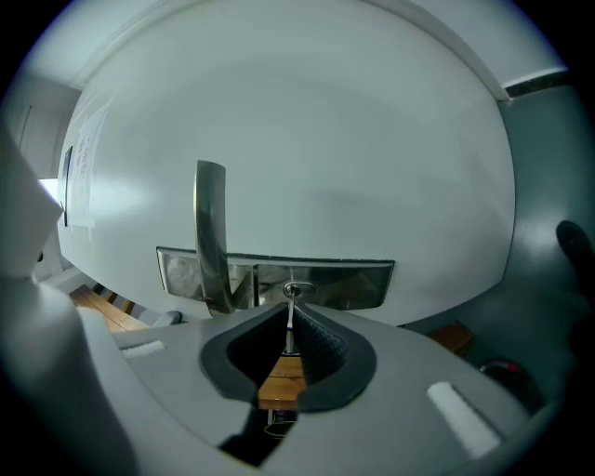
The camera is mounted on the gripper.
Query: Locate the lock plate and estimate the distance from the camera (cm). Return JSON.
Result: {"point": [344, 284], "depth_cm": 16.9}
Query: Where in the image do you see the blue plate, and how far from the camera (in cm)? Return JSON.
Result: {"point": null, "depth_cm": null}
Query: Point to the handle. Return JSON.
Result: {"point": [211, 232]}
